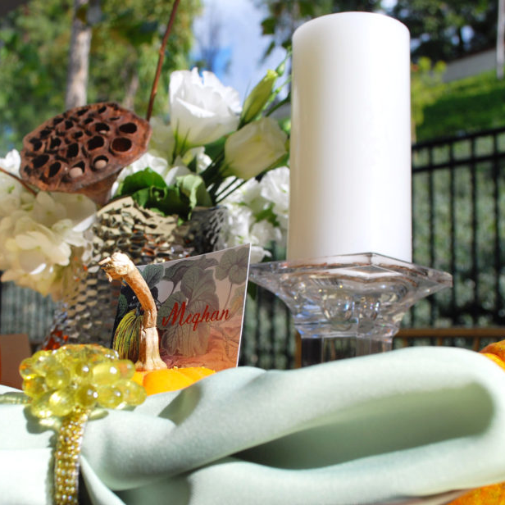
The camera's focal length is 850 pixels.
What's the camera depth reading for the beaded napkin ring? A rough figure will do. Answer in a sentence.
=> Looking through the camera, the beaded napkin ring is about 35 cm away.
Do you think the white pillar candle or the patterned silver vase at column 141, row 247 is closer to the camera? Answer in a sentence.
=> Between the white pillar candle and the patterned silver vase at column 141, row 247, the one closer to the camera is the white pillar candle.
Distance of the spot at pixel column 313, row 147 from camera < 72 cm?
=> Yes
Estimate the distance from the camera to the flower arrangement at column 156, row 180. A rough figure will do. Answer in a sentence.
=> The flower arrangement at column 156, row 180 sits 57 cm from the camera.
Can you tell how far the spot at pixel column 226, row 412 is from the camera? A rough figure will do. Answer in a sentence.
=> The z-distance from the camera to the spot at pixel column 226, row 412 is 33 cm.
